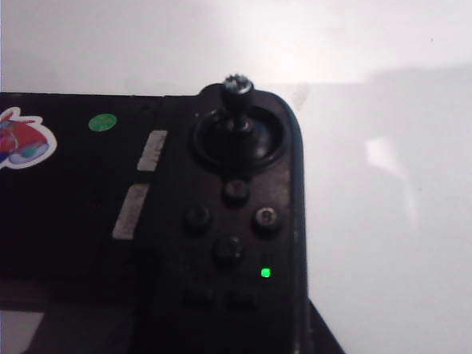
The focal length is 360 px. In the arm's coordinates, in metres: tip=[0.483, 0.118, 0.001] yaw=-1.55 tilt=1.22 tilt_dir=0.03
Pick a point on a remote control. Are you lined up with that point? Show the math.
Remote control: pixel (219, 242)
Where the gripper would land if lowered vertically: (226, 302)
Error right in the image ≈ -0.001 m
Error up in the image ≈ 0.009 m
Image right, in the arm's axes = (cos(yaw), sin(yaw)) = (cos(-1.55), sin(-1.55)) = (0.021, -1.000)
Image up, in the arm's axes = (-sin(yaw), cos(yaw)) = (1.000, 0.021)
Move = error right × image right + error up × image up = -0.001 × (0.021, -1.000) + 0.009 × (1.000, 0.021) = (0.009, 0.001) m
New position = tip + move = (0.483, 0.118) + (0.009, 0.001) = (0.492, 0.119) m
Distance to move = √(0.009² + 0.001²) = 0.009 m
Lined up (within 0.02 m)? 0.009 < 0.02, so yes
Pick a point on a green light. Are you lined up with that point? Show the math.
Green light: pixel (265, 272)
Where the gripper would land if lowered vertically: (226, 302)
Error right in the image ≈ 0.011 m
Error up in the image ≈ 0.003 m
Image right, in the arm's axes = (cos(yaw), sin(yaw)) = (cos(-1.55), sin(-1.55)) = (0.021, -1.000)
Image up, in the arm's axes = (-sin(yaw), cos(yaw)) = (1.000, 0.021)
Move = error right × image right + error up × image up = 0.011 × (0.021, -1.000) + 0.003 × (1.000, 0.021) = (0.003, -0.011) m
New position = tip + move = (0.483, 0.118) + (0.003, -0.011) = (0.486, 0.107) m
Distance to move = √(0.003² + (-0.011)²) = 0.011 m
Lined up (within 0.02 m)? 0.011 < 0.02, so yes
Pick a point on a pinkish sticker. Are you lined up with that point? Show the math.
Pinkish sticker: pixel (27, 142)
Where the gripper would land if lowered vertically: (226, 302)
Error right in the image ≈ -0.077 m
Error up in the image ≈ 0.056 m
Image right, in the arm's axes = (cos(yaw), sin(yaw)) = (cos(-1.55), sin(-1.55)) = (0.021, -1.000)
Image up, in the arm's axes = (-sin(yaw), cos(yaw)) = (1.000, 0.021)
Move = error right × image right + error up × image up = -0.077 × (0.021, -1.000) + 0.056 × (1.000, 0.021) = (0.054, 0.078) m
New position = tip + move = (0.483, 0.118) + (0.054, 0.078) = (0.537, 0.196) m
Distance to move = √(0.054² + 0.078²) = 0.095 m
Lined up (within 0.02 m)? 0.095 ≥ 0.02, so no
